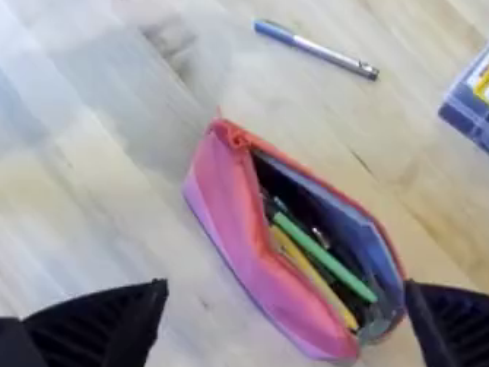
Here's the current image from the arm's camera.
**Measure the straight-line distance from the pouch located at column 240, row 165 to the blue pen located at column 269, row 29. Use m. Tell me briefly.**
That's roughly 0.220 meters.

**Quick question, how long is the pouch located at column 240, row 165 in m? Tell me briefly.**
0.226 meters, roughly.

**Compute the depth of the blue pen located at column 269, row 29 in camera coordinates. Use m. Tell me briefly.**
The blue pen located at column 269, row 29 sits about 0.569 meters away.

